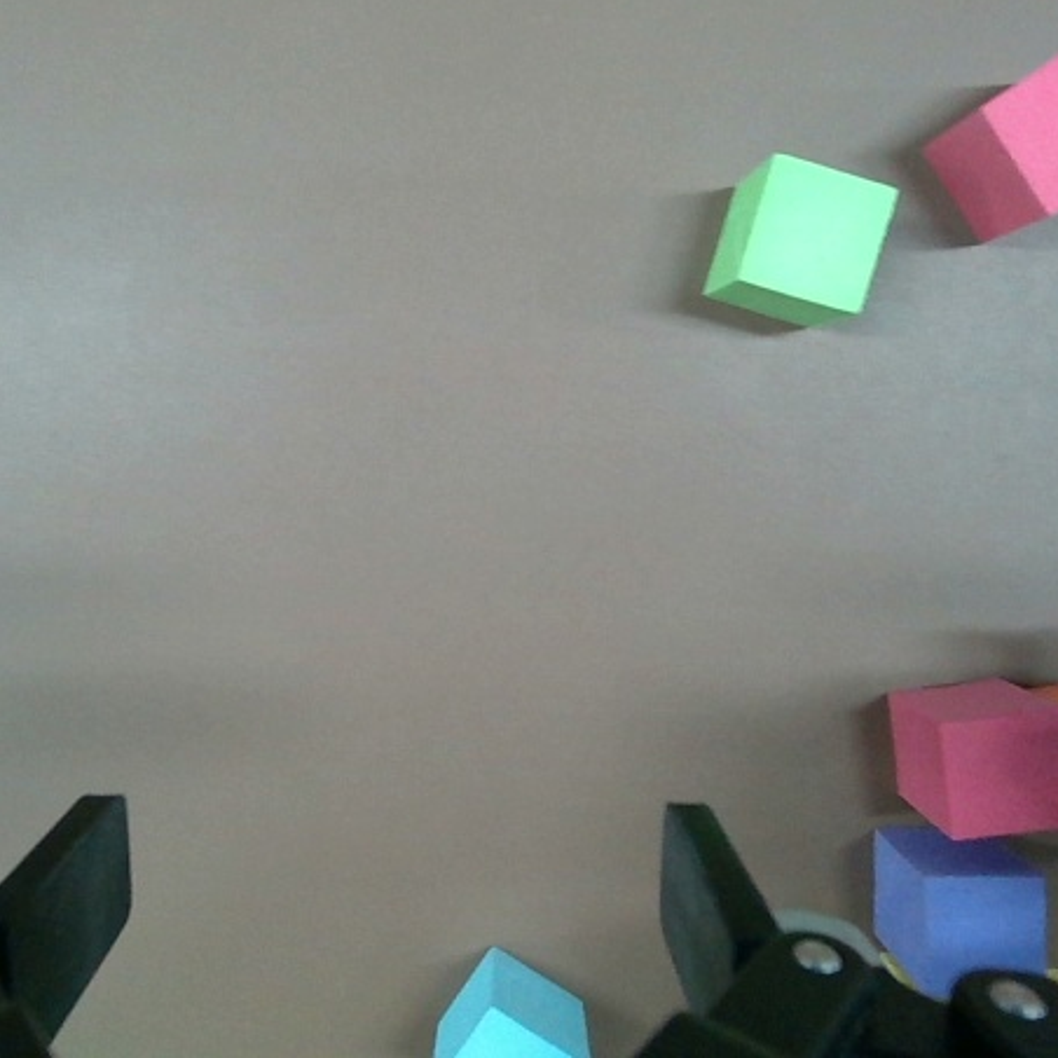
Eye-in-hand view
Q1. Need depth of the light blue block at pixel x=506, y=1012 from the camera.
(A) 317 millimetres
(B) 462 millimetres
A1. B

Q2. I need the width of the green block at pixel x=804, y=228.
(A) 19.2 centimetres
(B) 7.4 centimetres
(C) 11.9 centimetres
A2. B

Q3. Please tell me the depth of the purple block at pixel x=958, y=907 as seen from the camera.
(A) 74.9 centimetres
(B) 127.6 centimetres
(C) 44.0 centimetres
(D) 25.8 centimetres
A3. C

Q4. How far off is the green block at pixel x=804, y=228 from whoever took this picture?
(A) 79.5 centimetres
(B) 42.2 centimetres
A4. B

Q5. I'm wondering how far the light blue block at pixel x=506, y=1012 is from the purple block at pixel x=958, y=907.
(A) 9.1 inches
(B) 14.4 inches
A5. A

